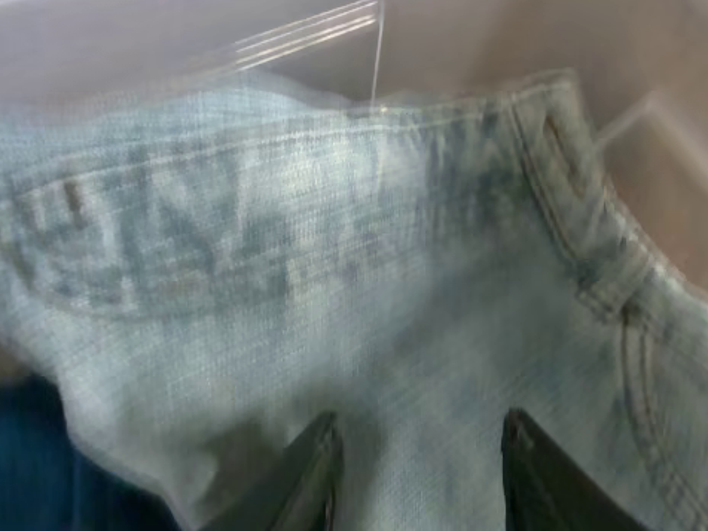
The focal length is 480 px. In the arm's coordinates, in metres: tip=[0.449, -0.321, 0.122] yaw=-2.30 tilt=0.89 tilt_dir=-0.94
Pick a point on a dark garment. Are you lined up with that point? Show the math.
Dark garment: pixel (6, 427)
Spot straight below the gripper: (347, 453)
Offset right in the image: about -0.100 m
Offset up in the image: about 0.002 m
Image right, in the arm's axes = (cos(yaw), sin(yaw)) = (cos(-2.30), sin(-2.30)) = (-0.666, -0.746)
Image up, in the arm's axes = (-sin(yaw), cos(yaw)) = (0.746, -0.666)
Move = offset right * image right + offset up * image up = -0.100 * (-0.666, -0.746) + 0.002 * (0.746, -0.666) = (0.068, 0.073) m
New position = tip + move = (0.449, -0.321) + (0.068, 0.073) = (0.517, -0.248) m
Distance to move = sqrt(0.068^2 + 0.073^2) = 0.100 m
Lined up (within 0.02 m)? 0.100 >= 0.02, so no
